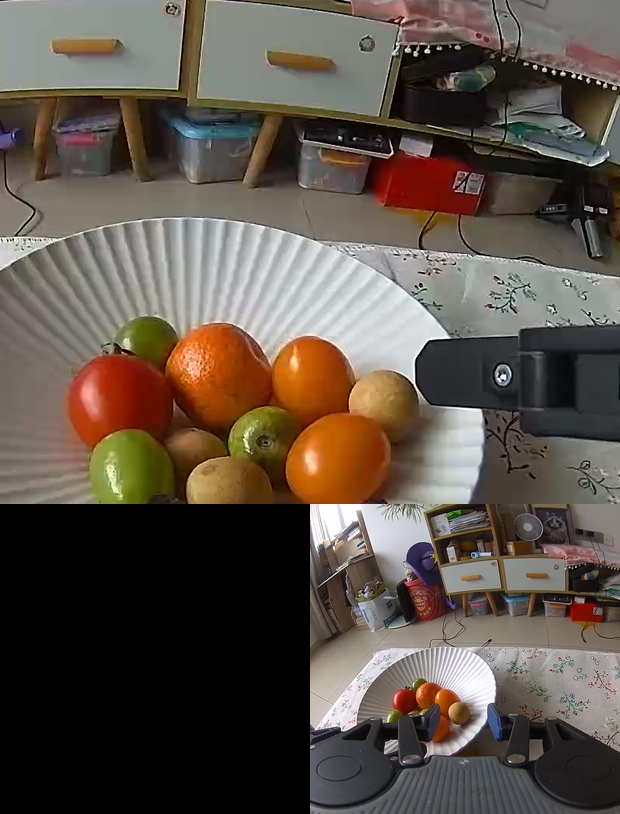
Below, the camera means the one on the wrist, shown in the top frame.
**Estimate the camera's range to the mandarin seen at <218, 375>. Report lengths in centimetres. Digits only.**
20.1

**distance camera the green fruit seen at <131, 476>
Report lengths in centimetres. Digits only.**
15.8

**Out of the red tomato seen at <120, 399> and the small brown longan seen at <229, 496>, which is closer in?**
small brown longan

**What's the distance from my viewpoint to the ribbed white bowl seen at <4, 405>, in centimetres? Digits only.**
18.7

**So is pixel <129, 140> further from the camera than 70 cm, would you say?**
Yes.

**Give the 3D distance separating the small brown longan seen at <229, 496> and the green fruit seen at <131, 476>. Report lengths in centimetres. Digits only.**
3.0

